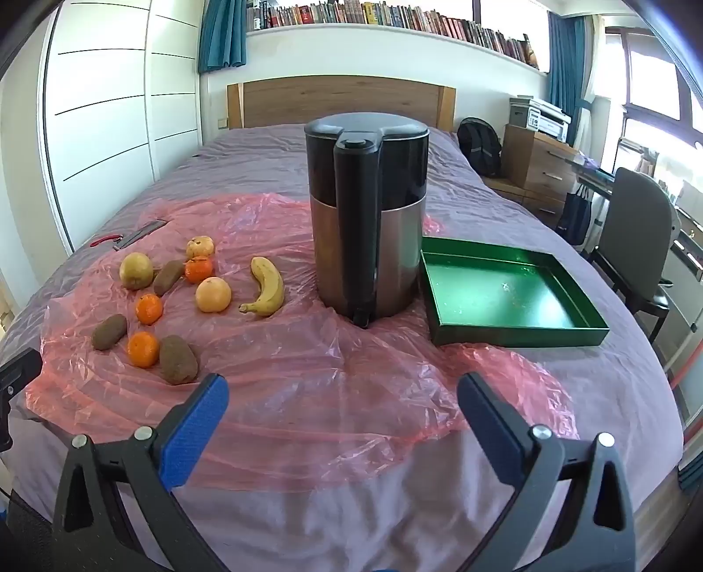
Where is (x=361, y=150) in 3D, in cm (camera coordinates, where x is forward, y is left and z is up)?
(16.1, -1.2, 9.5)

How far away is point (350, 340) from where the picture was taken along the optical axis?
0.292 metres

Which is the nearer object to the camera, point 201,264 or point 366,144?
point 366,144

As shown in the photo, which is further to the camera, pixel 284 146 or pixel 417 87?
pixel 417 87

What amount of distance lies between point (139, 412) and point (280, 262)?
0.296 m

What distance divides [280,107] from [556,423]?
1983 mm

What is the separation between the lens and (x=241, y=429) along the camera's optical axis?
20.6 cm

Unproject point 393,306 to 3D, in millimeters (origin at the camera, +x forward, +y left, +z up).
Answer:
(341, -64, -15)

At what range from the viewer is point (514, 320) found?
0.323 meters

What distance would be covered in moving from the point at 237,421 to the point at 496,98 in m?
2.234

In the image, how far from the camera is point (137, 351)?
25.4 cm

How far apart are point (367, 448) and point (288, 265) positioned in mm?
294

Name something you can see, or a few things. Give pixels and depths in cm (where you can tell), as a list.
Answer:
- banana (267, 286): 35.3 cm
- chair (637, 247)
- empty green tray (517, 325)

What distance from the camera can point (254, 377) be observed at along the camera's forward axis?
252 millimetres

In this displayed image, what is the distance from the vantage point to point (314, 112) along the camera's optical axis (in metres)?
1.485

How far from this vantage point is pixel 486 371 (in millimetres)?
234

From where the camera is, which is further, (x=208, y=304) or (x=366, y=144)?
(x=208, y=304)

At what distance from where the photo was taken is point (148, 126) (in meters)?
0.973
